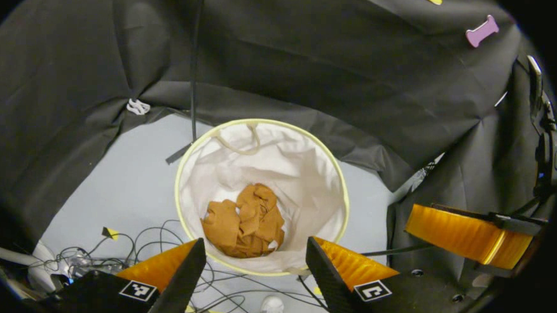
- What's the distance to the point at <323, 92> from the camera position?
- about 30.6 inches
- Find the distance between the point at <399, 120> and the point at <186, 31>.
- about 38.5 inches
- Tell me how far into the scene the point at <186, 31> sits, measured from the camera.
- about 22.2 inches
